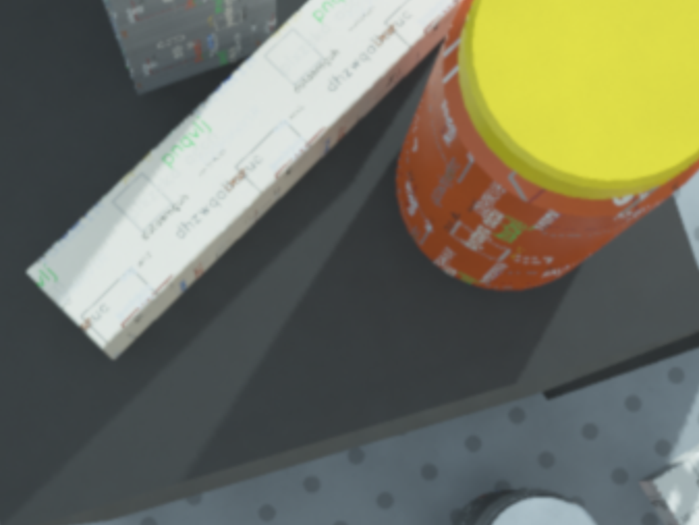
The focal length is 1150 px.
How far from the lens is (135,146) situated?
1.552 feet

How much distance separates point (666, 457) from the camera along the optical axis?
30.81 inches

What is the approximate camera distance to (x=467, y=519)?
28.08 inches

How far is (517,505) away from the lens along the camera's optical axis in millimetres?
665

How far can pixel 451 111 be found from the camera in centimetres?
35.2

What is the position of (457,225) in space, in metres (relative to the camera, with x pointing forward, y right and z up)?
(0.408, 0.037, 0.013)

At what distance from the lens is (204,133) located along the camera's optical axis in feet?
1.44

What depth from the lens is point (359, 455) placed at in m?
0.77

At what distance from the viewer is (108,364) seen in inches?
17.88

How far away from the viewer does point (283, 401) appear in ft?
1.50
